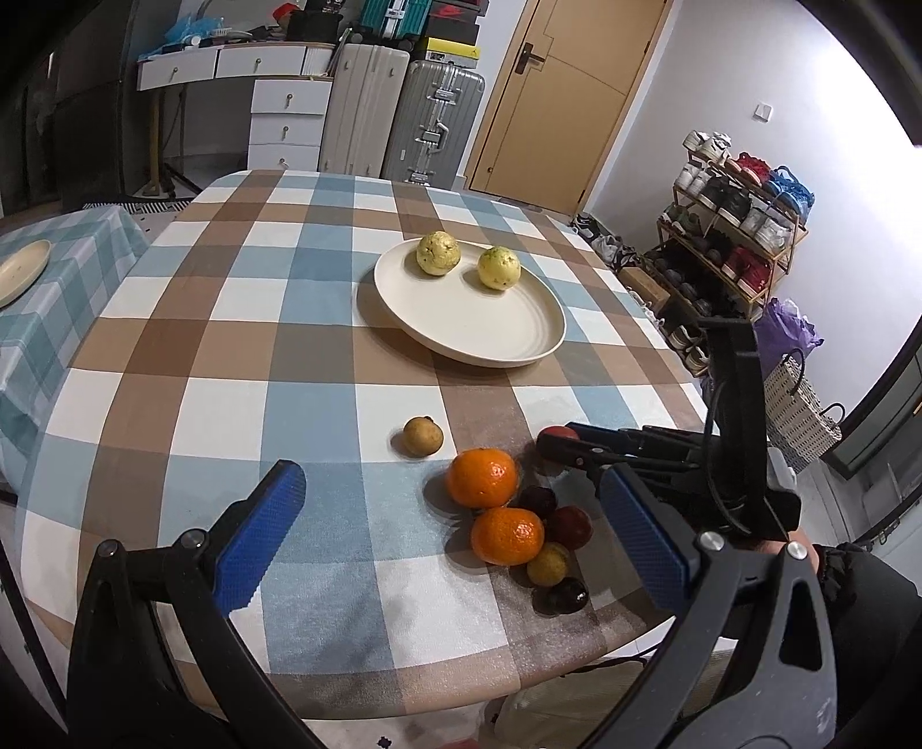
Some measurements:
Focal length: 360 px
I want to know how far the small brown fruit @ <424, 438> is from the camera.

~21.1 centimetres

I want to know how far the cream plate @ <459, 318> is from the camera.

~33.4 centimetres

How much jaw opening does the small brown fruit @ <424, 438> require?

~2.4 centimetres

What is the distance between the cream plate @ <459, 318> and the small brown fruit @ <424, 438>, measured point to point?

~15.3 centimetres

